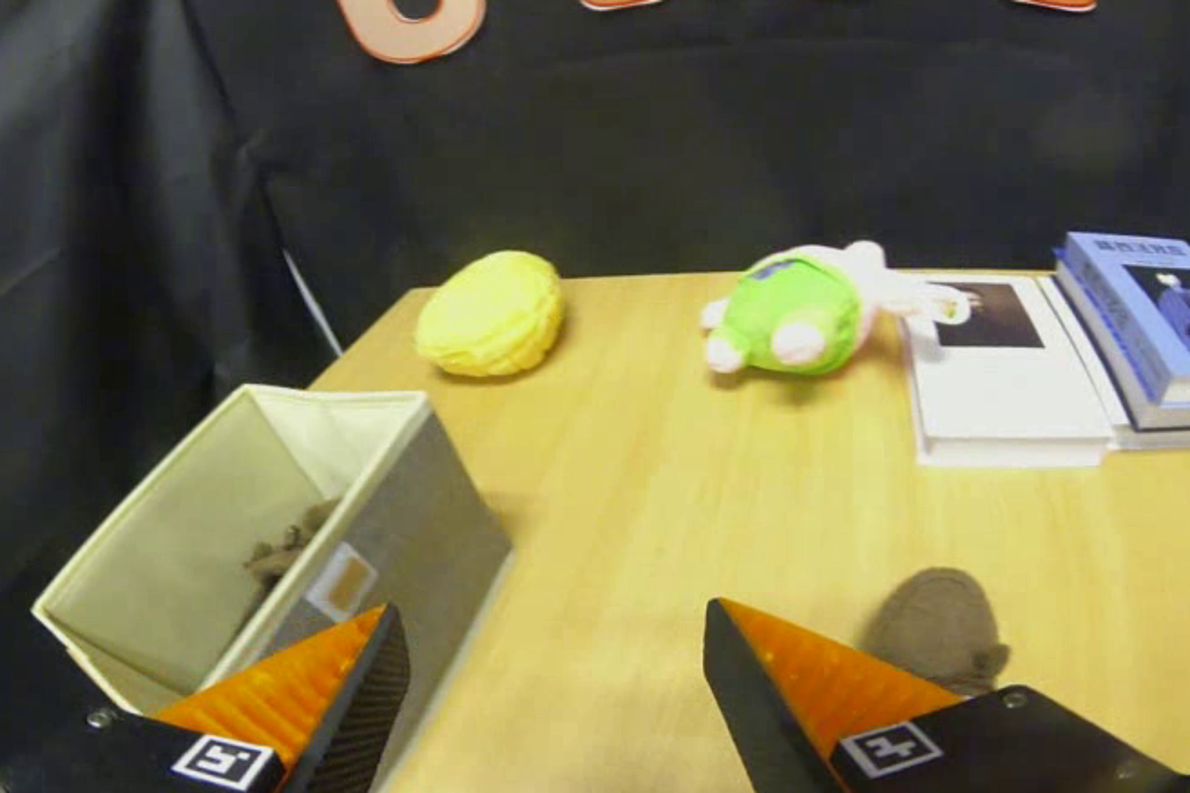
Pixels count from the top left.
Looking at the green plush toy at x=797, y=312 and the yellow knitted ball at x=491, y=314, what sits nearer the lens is the green plush toy.
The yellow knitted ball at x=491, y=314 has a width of 15.1 cm.
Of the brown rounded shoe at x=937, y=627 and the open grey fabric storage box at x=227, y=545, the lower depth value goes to the brown rounded shoe.
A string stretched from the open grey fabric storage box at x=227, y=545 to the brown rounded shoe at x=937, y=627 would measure 44.7 cm.
